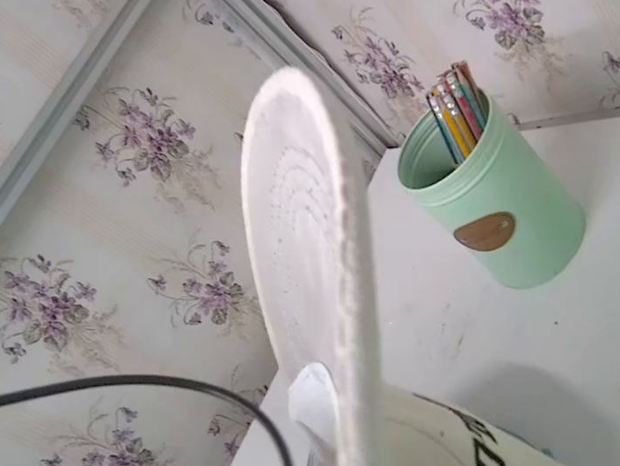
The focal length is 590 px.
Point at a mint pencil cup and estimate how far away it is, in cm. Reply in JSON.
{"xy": [499, 200], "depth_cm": 49.6}
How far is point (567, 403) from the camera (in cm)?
48.2
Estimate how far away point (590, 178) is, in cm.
58.6
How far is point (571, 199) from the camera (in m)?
0.551
